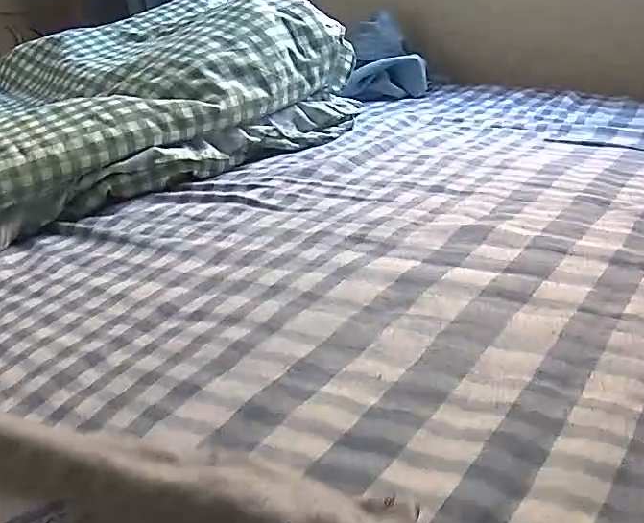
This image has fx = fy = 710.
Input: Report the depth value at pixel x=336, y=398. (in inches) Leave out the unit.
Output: 14.2
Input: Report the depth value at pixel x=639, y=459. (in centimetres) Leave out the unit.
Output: 28.9
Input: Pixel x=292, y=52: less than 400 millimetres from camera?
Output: no
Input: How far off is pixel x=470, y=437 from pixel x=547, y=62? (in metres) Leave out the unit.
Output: 1.028
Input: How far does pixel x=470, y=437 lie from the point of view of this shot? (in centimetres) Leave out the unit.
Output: 31.6
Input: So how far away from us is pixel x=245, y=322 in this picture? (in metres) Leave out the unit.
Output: 0.451
